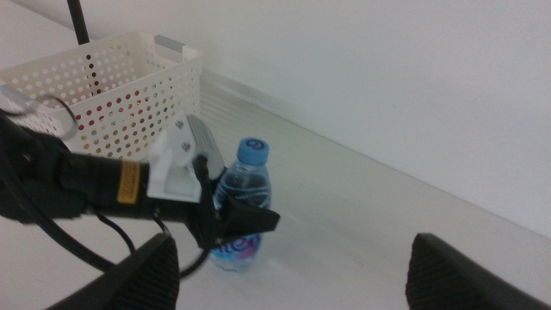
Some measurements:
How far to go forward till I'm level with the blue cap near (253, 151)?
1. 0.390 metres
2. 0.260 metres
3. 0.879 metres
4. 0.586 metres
2. 0.260 metres

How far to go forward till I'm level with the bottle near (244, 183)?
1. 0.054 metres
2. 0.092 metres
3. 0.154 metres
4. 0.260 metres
4. 0.260 metres

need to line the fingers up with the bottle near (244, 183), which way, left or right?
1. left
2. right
1. left

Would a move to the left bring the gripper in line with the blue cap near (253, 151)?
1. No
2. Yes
2. Yes

